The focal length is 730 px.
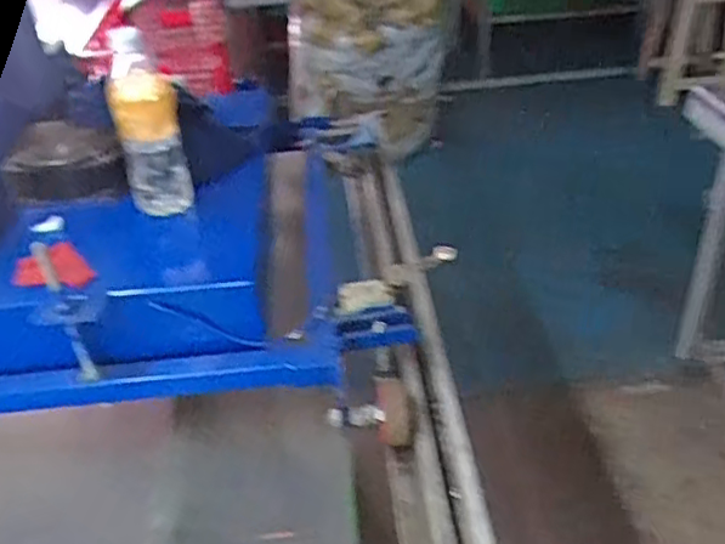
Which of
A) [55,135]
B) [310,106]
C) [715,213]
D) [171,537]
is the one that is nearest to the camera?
[171,537]

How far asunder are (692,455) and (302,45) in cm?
167.4

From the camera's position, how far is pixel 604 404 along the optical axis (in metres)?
1.67

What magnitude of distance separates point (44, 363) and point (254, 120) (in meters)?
0.45

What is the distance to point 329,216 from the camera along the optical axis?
1.06 metres

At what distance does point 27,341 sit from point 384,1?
165.9 centimetres

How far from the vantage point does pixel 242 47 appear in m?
2.70

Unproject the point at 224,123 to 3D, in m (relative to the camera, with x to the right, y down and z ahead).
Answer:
(-0.199, -0.214, 1.043)

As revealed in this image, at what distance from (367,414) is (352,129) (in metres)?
0.52

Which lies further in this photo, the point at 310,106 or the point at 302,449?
the point at 310,106

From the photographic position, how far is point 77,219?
0.84 meters

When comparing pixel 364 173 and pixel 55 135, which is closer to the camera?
pixel 55 135

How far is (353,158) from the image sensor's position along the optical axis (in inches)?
47.02

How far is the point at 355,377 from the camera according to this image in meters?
0.78

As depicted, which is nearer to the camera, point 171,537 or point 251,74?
point 171,537

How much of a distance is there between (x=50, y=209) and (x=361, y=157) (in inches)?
20.12

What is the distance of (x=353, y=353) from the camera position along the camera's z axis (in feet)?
2.61

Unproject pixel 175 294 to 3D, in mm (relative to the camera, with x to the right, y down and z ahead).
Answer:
(-194, 23, 753)

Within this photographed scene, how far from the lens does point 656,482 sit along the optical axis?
1633mm

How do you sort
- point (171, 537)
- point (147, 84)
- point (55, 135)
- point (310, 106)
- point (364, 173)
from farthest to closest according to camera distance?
point (310, 106) → point (364, 173) → point (55, 135) → point (147, 84) → point (171, 537)

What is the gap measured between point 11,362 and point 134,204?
22.3 centimetres

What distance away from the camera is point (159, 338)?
758mm

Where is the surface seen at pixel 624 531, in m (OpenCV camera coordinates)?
(0.558, 0.551, 1.542)
